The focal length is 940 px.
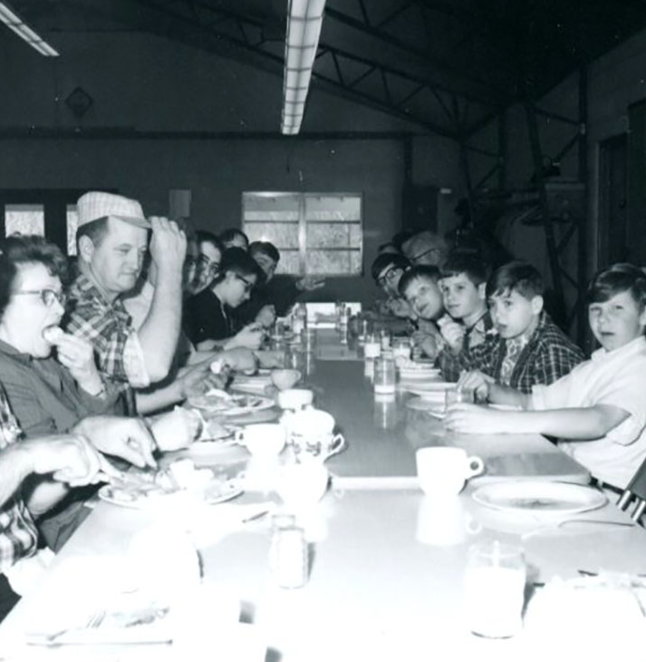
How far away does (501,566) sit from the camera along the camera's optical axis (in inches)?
46.7

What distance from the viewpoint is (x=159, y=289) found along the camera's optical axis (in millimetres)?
3349

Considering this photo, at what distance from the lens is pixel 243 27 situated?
11.1m

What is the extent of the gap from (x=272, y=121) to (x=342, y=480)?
11432mm

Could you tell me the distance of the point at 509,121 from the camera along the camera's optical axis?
11519 mm

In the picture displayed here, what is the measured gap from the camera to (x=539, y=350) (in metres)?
3.53

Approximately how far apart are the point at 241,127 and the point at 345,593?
12177 mm

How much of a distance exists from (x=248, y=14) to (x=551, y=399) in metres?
8.37

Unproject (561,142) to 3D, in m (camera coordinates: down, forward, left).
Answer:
(-1.96, 9.83, -2.48)

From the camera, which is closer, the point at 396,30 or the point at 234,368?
the point at 234,368

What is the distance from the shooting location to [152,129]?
510 inches

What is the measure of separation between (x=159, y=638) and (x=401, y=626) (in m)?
0.31

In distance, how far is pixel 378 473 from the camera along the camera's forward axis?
2.12m

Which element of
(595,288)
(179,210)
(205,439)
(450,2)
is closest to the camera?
(205,439)

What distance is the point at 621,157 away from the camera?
861 cm

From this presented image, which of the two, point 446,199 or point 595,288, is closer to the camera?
point 595,288

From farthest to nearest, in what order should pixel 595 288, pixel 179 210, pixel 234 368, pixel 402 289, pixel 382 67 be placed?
1. pixel 179 210
2. pixel 382 67
3. pixel 402 289
4. pixel 234 368
5. pixel 595 288

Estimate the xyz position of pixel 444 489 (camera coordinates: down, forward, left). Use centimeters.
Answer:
(31, 183, -24)

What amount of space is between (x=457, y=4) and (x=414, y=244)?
2.15 meters

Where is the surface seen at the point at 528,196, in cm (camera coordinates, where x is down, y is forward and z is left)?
(-137, 958, -209)

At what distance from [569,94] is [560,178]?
46.4 inches

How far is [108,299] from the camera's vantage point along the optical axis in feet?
11.8

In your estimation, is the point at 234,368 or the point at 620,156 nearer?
the point at 234,368
